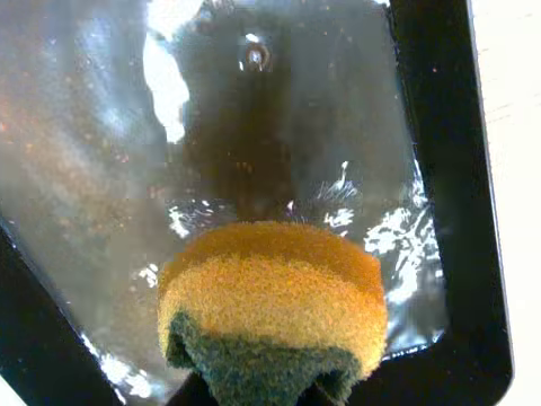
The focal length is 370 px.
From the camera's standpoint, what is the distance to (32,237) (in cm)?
15.4

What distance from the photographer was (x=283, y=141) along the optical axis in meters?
0.15

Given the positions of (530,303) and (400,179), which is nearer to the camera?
(400,179)

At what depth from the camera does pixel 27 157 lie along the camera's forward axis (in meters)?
0.14

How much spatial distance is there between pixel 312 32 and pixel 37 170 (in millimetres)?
120

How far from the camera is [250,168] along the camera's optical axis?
15.0 cm

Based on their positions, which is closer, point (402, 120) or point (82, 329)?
point (402, 120)

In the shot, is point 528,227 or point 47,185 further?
point 528,227

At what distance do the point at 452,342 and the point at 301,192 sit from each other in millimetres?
112

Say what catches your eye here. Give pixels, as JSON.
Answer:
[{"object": "yellow sponge", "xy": [272, 296]}]

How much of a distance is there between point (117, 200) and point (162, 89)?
0.165 ft

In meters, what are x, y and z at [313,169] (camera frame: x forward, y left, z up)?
(0.152, -0.018, 0.014)

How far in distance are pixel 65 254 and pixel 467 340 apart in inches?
7.54

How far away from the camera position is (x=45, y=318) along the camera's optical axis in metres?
0.16

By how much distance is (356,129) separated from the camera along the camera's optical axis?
147 millimetres

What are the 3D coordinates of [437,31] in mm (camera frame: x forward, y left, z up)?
(114, -51, 53)

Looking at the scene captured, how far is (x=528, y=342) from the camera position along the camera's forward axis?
201 mm

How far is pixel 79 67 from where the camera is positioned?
0.13 metres
